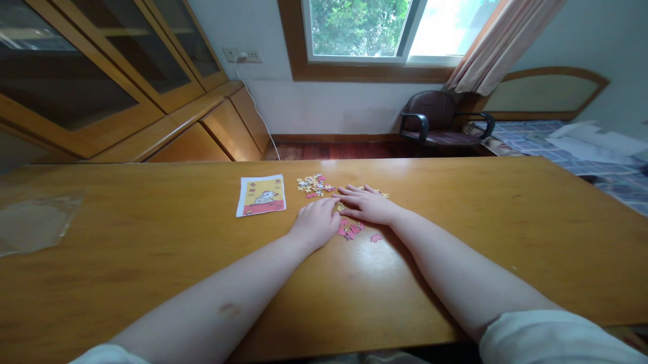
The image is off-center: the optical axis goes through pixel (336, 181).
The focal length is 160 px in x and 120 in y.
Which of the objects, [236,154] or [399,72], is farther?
[399,72]

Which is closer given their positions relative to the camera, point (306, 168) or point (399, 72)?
point (306, 168)

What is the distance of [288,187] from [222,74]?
1.604 m

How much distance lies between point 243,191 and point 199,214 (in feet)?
0.344

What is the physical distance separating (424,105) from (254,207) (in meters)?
1.715

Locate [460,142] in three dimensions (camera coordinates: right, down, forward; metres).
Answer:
(0.918, -0.387, 1.173)

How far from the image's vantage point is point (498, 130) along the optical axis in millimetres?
1350

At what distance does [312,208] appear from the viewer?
308 millimetres

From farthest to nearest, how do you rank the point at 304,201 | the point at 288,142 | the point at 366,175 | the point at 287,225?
the point at 288,142 → the point at 366,175 → the point at 304,201 → the point at 287,225

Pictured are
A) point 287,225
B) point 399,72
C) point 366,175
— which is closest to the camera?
point 287,225

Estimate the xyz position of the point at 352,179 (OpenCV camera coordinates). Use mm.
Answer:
(43, -7, 452)

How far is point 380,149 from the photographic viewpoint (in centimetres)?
175.4

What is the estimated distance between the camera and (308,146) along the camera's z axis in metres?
1.743

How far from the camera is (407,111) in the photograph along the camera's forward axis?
142.8 centimetres

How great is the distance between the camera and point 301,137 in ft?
5.862

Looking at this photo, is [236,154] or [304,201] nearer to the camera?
[304,201]

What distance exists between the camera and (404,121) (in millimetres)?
1441

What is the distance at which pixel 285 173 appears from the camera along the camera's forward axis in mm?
465

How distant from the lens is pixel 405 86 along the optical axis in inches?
54.65

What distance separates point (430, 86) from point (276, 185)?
1.768 meters

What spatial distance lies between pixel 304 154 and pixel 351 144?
57.0 centimetres

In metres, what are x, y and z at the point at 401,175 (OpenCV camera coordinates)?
(0.188, -0.024, 0.465)

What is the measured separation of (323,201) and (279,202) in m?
0.124
